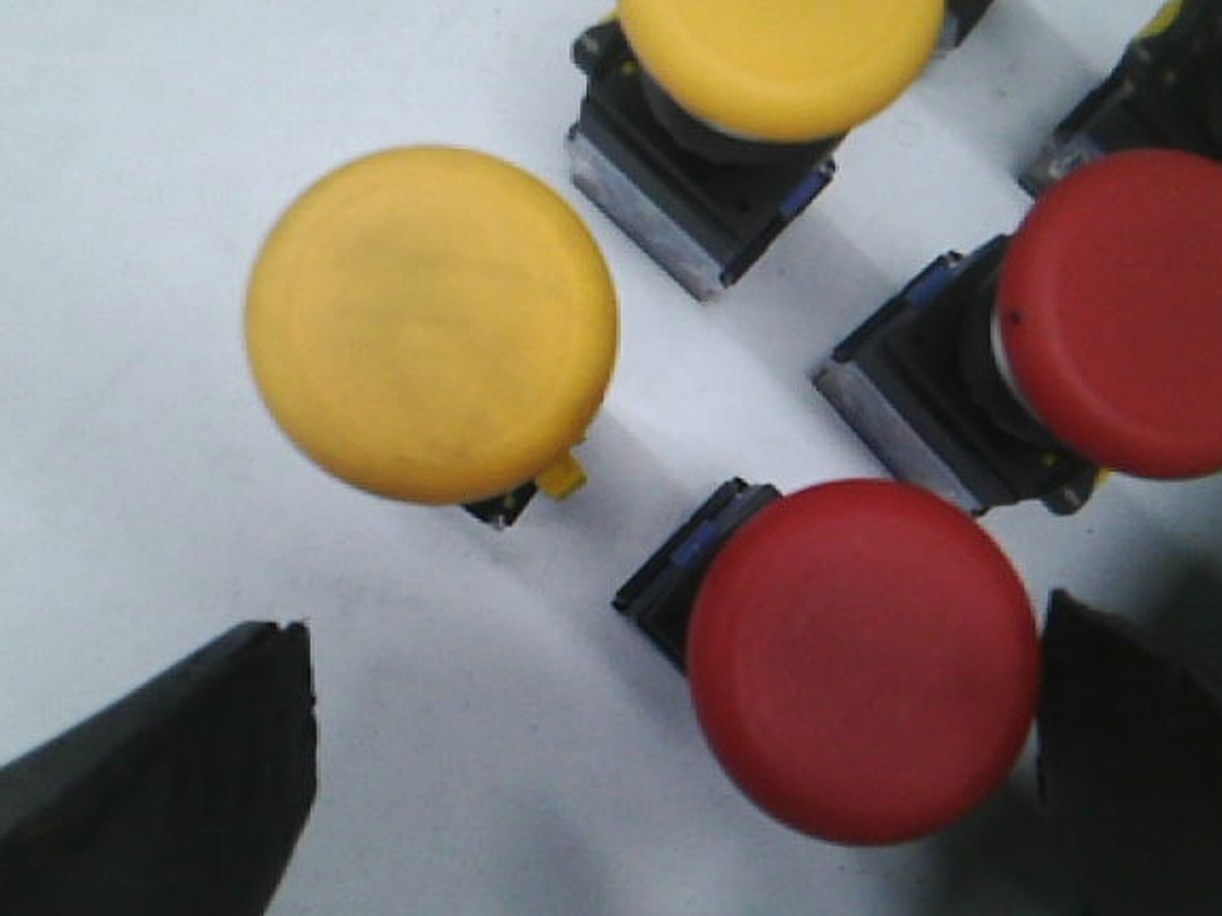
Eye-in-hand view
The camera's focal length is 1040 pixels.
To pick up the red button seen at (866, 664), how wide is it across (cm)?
About 3.7 cm across.
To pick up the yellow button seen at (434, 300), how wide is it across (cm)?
About 3.7 cm across.
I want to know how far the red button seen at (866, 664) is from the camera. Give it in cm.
Depth: 10.8 cm.
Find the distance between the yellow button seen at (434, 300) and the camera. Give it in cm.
Depth: 10.6 cm.
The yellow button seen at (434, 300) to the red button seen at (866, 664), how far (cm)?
About 5.8 cm apart.
